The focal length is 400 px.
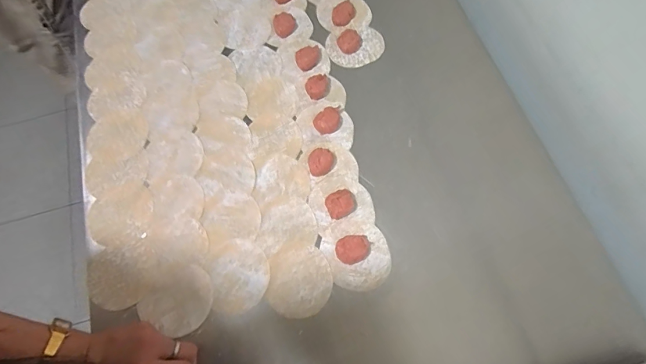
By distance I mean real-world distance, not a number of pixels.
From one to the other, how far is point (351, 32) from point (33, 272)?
1343 mm

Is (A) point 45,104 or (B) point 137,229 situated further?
(A) point 45,104

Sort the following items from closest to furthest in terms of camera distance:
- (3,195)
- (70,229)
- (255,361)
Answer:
(255,361) → (70,229) → (3,195)

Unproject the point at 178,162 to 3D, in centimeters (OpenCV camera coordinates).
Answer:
(-19.7, -2.7, 53.1)

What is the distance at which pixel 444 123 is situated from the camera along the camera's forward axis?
1.840 feet

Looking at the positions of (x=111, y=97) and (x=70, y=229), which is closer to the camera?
(x=111, y=97)

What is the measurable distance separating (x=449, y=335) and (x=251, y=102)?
1.270 ft

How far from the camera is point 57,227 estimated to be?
4.364 feet

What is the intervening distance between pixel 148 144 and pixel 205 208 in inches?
5.10

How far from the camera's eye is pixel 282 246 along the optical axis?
494 millimetres

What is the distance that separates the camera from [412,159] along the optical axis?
543 mm

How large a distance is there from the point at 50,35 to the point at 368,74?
741 mm

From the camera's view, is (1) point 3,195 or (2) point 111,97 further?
(1) point 3,195

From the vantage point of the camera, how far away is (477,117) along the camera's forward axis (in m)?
0.56

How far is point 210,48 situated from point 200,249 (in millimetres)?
310

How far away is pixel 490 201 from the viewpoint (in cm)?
51.6

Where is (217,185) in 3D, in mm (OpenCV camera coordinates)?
(-139, 4, 518)

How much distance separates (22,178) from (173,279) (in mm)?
1433

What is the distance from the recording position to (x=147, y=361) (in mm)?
405

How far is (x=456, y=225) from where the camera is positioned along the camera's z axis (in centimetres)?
50.7

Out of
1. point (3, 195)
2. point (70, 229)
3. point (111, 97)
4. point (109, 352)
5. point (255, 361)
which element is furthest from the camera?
point (3, 195)

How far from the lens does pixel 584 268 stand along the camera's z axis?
49.1 cm

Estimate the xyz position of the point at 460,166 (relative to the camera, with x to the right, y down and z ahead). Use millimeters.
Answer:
(179, -21, 537)
